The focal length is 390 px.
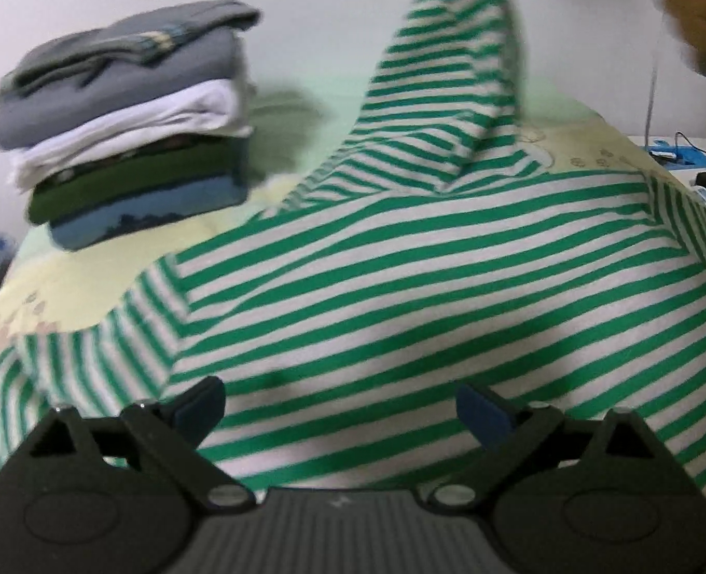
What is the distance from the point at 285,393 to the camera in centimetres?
18.9

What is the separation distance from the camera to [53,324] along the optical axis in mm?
245

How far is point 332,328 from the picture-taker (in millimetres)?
210

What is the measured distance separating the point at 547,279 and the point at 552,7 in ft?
1.80

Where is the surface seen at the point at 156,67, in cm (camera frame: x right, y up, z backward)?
(-13.4, 15.2, -21.0)

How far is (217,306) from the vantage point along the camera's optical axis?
23.5 centimetres

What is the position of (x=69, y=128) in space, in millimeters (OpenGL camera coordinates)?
(-207, 117, -210)

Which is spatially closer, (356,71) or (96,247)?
(96,247)

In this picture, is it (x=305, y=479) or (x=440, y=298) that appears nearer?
(x=305, y=479)

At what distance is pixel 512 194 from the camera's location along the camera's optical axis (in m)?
0.25

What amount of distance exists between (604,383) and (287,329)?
17.8cm

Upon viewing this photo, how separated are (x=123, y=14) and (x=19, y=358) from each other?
42.3 cm

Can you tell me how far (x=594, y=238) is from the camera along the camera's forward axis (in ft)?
0.75

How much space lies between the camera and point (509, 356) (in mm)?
188

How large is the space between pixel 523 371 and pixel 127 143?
29.9 centimetres

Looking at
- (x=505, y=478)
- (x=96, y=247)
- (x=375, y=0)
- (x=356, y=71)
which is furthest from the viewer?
(x=356, y=71)

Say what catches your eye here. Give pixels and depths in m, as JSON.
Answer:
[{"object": "shirt", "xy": [435, 275], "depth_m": 0.224}, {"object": "bed", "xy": [72, 275], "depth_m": 0.282}]

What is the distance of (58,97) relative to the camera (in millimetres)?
195
